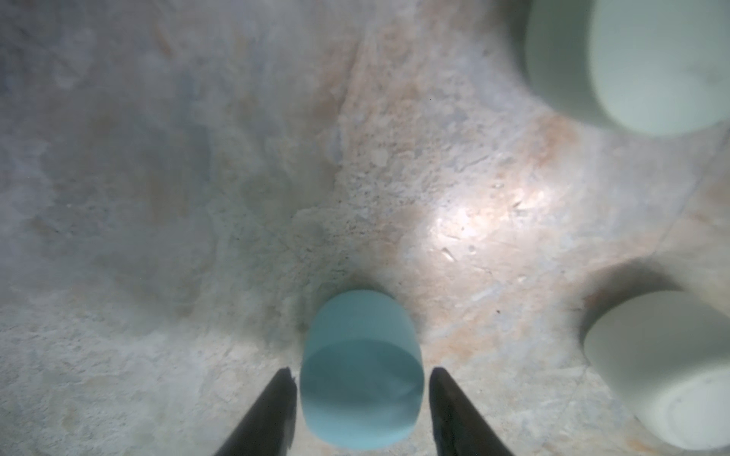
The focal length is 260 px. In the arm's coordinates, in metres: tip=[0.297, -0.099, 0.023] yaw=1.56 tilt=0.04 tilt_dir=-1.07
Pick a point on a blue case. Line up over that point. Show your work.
Blue case: at (359, 371)
Spot straight below the gripper: (360, 377)
Error right in the picture ≈ 0.000 m
Error up in the picture ≈ 0.020 m
Picture right, in the arm's axes = (cos(yaw), sin(yaw)) = (cos(1.56), sin(1.56)) = (0.011, 1.000)
Picture up, in the arm's axes = (-sin(yaw), cos(yaw)) = (-1.000, 0.011)
Move = error right * picture right + error up * picture up = 0.000 * (0.011, 1.000) + 0.020 * (-1.000, 0.011) = (-0.020, 0.000) m
Target = tip + move = (0.297, -0.099) + (-0.020, 0.000) = (0.277, -0.099) m
Distance to move = sqrt((-0.020)^2 + 0.000^2) = 0.02000 m
Lined up before moving (within 0.02 m)? 0.02000 >= 0.02, so no
